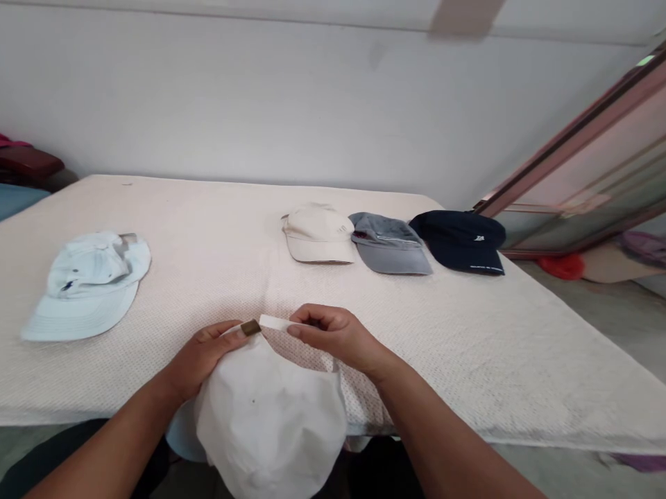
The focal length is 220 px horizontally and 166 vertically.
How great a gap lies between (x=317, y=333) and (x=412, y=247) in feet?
1.336

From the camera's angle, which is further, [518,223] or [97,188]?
[518,223]

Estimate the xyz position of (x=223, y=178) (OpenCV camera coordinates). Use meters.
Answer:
(-0.389, -0.347, 0.721)

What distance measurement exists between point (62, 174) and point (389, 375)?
105.6 cm

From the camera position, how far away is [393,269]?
0.530 meters

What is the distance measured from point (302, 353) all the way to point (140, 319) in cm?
27.4

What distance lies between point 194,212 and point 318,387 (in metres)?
0.579

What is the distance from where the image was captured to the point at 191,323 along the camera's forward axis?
12.25 inches

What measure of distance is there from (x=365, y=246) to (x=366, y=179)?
45.3cm

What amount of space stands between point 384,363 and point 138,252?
500 mm

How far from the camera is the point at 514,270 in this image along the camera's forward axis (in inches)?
26.42

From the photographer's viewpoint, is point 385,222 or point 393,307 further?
point 385,222

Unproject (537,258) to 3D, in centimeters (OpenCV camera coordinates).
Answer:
(105.2, 6.4, 161.2)

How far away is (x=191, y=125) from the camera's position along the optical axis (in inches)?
22.53

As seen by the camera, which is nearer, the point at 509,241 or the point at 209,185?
the point at 209,185

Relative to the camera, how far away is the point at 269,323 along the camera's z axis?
245 mm

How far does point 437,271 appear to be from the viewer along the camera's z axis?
0.604 metres

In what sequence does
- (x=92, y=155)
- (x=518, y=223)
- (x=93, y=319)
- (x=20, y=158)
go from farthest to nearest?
(x=518, y=223), (x=92, y=155), (x=20, y=158), (x=93, y=319)

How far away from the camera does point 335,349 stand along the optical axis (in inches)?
9.44

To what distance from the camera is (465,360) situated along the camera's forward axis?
0.432 m

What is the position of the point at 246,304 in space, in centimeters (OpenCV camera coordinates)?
(-15.4, 13.4, 37.1)

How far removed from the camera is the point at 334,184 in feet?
2.809

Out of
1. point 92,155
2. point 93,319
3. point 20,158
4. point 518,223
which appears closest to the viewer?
point 93,319
